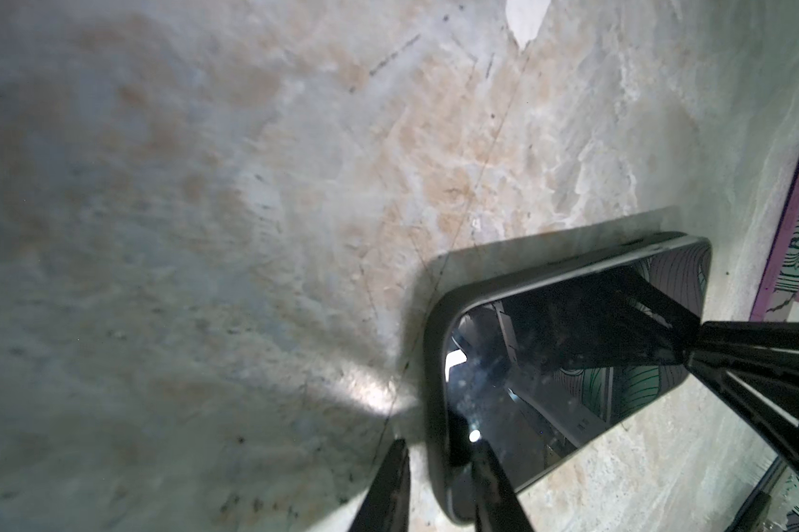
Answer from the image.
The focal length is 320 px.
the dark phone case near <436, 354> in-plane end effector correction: Right by 0.000 metres and up by 0.030 metres.
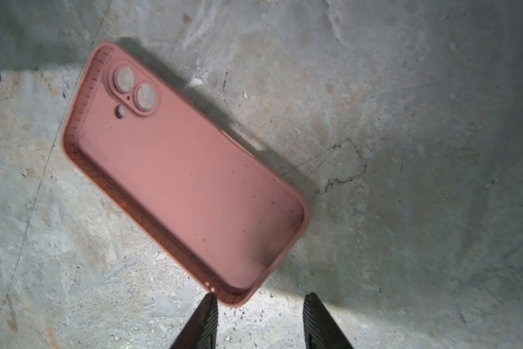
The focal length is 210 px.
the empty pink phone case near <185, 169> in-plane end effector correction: Left by 0.043 metres and up by 0.038 metres.
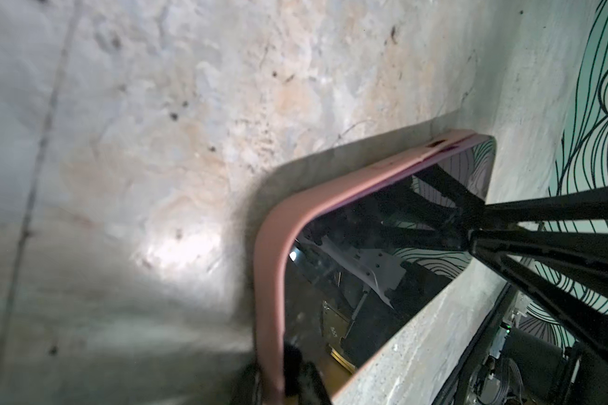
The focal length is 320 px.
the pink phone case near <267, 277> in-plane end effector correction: Left by 0.002 metres and up by 0.035 metres.
